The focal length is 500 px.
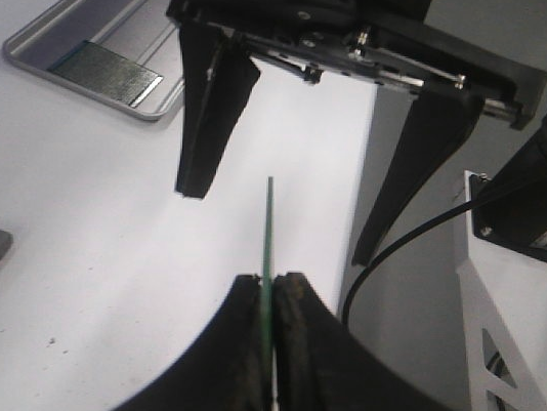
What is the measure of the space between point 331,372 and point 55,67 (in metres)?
0.425

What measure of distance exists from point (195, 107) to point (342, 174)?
267 millimetres

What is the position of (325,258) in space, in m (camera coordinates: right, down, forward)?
(0.040, 0.041, 0.391)

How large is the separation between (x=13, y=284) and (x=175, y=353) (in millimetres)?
106

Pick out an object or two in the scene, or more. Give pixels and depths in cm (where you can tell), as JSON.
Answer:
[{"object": "tray", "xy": [52, 34], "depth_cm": 45.3}, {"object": "board", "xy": [268, 228]}]

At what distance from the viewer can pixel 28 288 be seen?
306 mm

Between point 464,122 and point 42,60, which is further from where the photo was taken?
point 42,60

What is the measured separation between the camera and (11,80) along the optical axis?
407 mm

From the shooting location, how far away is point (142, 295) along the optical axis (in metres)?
0.326

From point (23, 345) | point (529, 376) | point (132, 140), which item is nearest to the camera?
point (23, 345)

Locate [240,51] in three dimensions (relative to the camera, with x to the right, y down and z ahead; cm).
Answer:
(-1.4, -6.7, 21.7)

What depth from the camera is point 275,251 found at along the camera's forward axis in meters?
0.381

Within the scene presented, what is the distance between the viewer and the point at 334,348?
8.6 centimetres

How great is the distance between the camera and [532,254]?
1.500 ft

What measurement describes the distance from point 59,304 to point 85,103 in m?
0.184

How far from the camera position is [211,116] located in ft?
0.706

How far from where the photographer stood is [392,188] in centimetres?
19.2

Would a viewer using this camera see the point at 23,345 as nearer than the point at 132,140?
Yes
